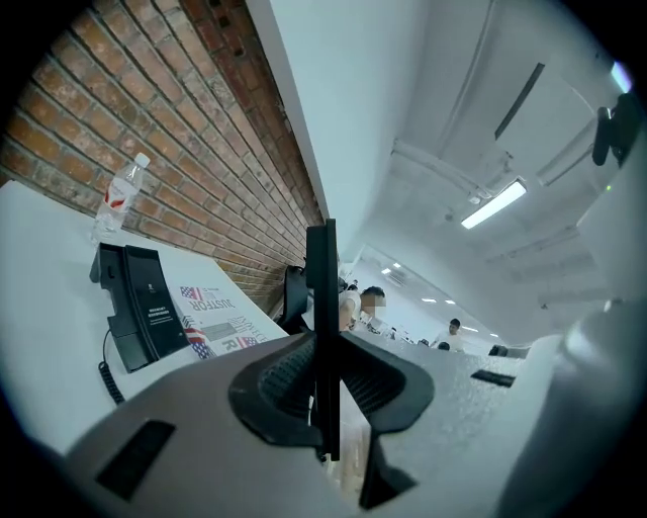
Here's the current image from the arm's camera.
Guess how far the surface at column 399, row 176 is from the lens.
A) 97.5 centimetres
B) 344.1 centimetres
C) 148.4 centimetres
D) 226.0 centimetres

D

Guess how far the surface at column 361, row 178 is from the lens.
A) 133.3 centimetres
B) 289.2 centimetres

A

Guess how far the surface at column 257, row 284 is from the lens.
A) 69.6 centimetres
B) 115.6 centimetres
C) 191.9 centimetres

B

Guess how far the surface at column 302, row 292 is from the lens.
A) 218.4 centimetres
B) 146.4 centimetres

B

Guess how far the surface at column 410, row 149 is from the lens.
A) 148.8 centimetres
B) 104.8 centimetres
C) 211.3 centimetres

A

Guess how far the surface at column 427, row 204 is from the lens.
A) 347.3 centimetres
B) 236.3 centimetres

B

